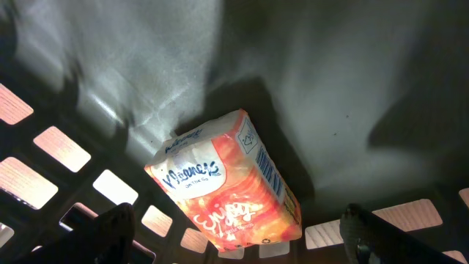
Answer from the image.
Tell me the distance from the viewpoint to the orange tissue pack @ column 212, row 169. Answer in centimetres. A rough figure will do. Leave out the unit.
11
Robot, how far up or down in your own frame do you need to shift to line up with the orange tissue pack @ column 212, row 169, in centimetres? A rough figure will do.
1 up
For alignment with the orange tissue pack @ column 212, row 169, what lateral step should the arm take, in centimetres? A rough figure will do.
1 to the left
